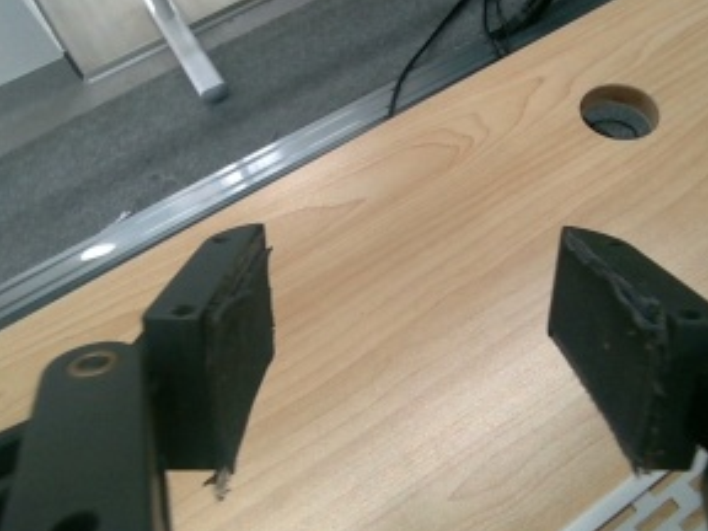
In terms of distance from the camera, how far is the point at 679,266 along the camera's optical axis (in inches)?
10.91

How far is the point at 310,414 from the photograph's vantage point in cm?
26.4

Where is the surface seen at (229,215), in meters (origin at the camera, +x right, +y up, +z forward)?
(-0.076, 0.031, 0.335)

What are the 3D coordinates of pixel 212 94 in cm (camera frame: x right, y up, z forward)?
(-33.2, 40.5, 128.4)

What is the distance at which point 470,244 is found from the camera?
11.86 inches

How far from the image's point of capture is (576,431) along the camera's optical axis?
0.243 metres

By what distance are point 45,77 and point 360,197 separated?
1337 mm

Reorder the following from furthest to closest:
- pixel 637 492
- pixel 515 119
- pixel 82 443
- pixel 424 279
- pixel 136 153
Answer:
pixel 136 153 > pixel 515 119 > pixel 424 279 > pixel 637 492 > pixel 82 443

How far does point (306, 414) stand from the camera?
0.265 m

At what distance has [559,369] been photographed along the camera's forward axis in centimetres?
25.9

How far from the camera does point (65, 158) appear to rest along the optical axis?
1.260 meters

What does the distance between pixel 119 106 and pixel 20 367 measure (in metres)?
1.187

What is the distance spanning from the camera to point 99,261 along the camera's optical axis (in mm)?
1091

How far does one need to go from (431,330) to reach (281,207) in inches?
4.84

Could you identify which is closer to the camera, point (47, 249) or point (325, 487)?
point (325, 487)

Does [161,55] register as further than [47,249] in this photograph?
Yes

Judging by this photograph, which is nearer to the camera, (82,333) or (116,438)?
(116,438)

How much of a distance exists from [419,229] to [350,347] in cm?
8.2

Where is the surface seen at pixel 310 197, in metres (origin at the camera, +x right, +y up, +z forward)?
(-0.026, 0.042, 0.333)

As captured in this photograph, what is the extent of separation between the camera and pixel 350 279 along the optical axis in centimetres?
30.0

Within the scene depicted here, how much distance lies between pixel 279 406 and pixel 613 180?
231 millimetres

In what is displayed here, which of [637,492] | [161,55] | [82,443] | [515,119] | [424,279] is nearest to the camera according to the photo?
[82,443]

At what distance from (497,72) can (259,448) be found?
0.945ft
